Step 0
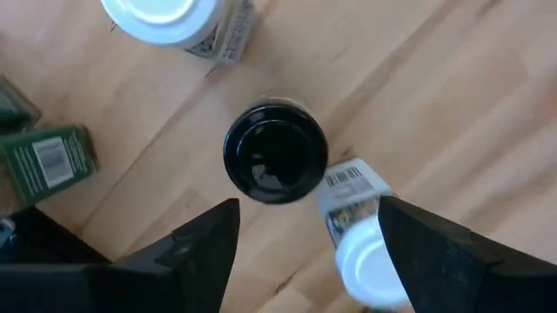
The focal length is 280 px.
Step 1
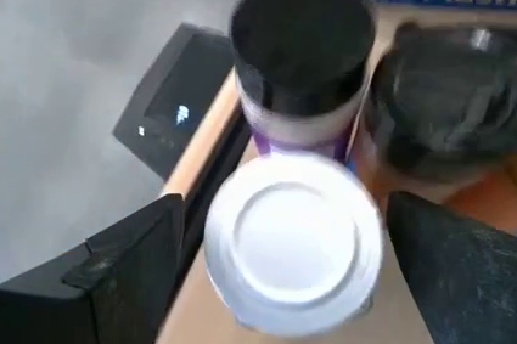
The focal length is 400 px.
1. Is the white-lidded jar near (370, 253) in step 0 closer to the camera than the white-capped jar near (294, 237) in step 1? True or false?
False
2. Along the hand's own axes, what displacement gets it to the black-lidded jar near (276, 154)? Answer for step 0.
Left: 12 millimeters, then up: 17 millimeters, then forward: 13 millimeters
